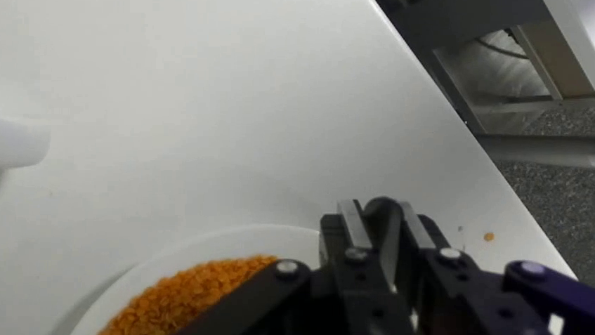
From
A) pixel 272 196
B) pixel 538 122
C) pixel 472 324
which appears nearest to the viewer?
pixel 472 324

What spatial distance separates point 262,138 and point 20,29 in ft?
0.375

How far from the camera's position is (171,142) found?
0.220 m

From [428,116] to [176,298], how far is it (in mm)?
156

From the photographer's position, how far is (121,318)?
0.207 meters

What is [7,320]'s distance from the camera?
20.6cm

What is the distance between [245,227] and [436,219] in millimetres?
105

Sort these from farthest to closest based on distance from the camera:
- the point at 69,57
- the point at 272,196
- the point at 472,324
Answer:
the point at 272,196 > the point at 69,57 > the point at 472,324

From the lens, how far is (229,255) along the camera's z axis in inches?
8.83

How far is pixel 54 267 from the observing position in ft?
0.690

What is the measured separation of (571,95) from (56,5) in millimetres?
816

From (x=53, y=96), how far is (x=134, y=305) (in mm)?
98

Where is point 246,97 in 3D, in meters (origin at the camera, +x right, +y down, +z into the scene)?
(-0.024, -0.033, 0.228)

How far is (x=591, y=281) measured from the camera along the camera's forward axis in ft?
4.788

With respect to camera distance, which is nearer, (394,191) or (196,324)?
(196,324)

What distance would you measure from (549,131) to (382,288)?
1.308m

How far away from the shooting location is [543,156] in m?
0.661

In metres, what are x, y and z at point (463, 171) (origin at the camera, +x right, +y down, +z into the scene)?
(0.089, 0.002, 0.263)

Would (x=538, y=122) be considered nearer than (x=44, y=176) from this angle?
No

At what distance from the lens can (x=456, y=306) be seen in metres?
0.106

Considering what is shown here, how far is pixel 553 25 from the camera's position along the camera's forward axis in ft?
2.421

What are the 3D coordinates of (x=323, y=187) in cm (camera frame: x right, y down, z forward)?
(1.3, 1.0, 24.2)

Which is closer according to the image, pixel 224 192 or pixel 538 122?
pixel 224 192
